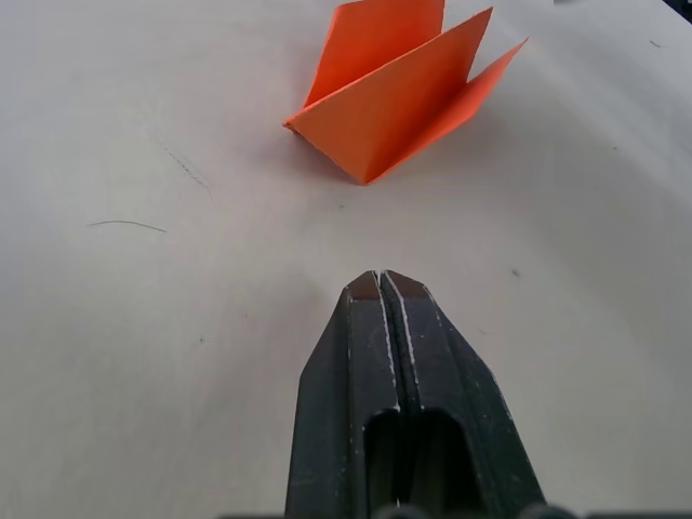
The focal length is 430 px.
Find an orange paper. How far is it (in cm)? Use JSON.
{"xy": [393, 89], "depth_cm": 13.3}
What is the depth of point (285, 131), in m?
0.150
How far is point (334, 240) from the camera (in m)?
0.131
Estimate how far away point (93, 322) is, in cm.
9.6
